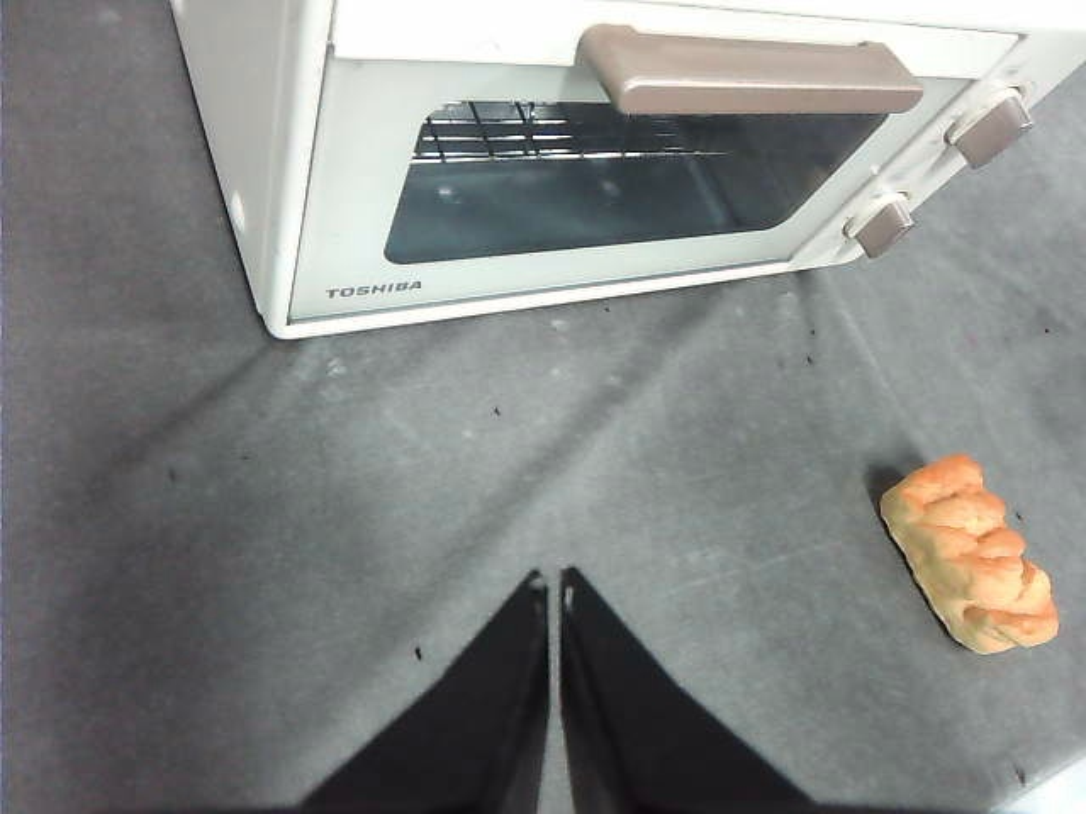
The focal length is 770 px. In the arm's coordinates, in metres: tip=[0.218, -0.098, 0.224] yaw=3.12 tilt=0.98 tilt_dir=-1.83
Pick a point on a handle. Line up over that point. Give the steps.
Handle: at (650, 72)
Going straight down, the gripper lands at: (382, 756)
Offset right in the image ≈ 0.029 m
Offset up in the image ≈ 0.153 m
Image right, in the arm's axes = (cos(yaw), sin(yaw)) = (cos(3.12), sin(3.12)) = (-1.000, 0.022)
Image up, in the arm's axes = (-sin(yaw), cos(yaw)) = (-0.022, -1.000)
Move = offset right · image right + offset up · image up = 0.029 · (-1.000, 0.022) + 0.153 · (-0.022, -1.000) = (-0.032, -0.152) m
Target = tip + move = (0.218, -0.098) + (-0.032, -0.152) = (0.186, -0.250) m
Length of the move = √((-0.032)² + (-0.152)²) = 0.155 m
Lined up before the move (within 0.02 m)? 0.155 ≥ 0.02, so no
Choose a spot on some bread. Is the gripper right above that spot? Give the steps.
Bread: at (990, 594)
Going straight down, the gripper lands at: (382, 756)
Offset right in the image ≈ 0.285 m
Offset up in the image ≈ 0.081 m
Image right, in the arm's axes = (cos(yaw), sin(yaw)) = (cos(3.12), sin(3.12)) = (-1.000, 0.022)
Image up, in the arm's axes = (-sin(yaw), cos(yaw)) = (-0.022, -1.000)
Move = offset right · image right + offset up · image up = 0.285 · (-1.000, 0.022) + 0.081 · (-0.022, -1.000) = (-0.287, -0.075) m
Target = tip + move = (0.218, -0.098) + (-0.287, -0.075) = (-0.069, -0.173) m
Length of the move = √((-0.287)² + (-0.075)²) = 0.297 m
Lined up (within 0.02 m)? 0.297 ≥ 0.02, so no
